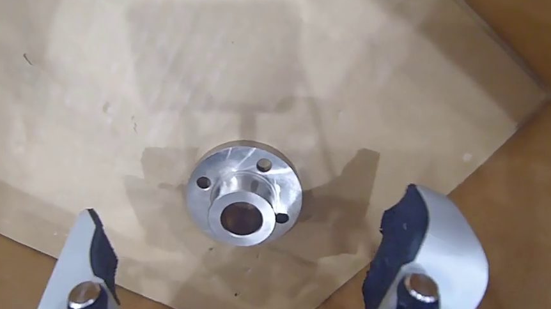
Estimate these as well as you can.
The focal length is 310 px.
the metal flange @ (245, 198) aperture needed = 0.056 m
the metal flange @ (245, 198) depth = 0.138 m
